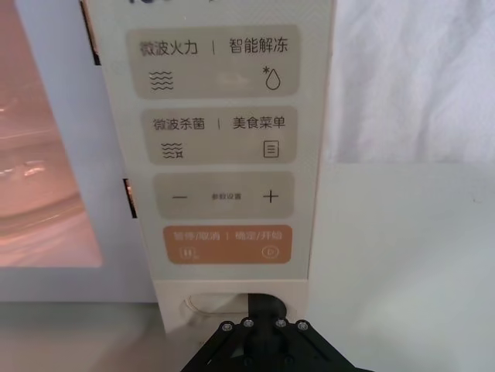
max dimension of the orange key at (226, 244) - 5.9 cm.
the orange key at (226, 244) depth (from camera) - 14.2 cm.
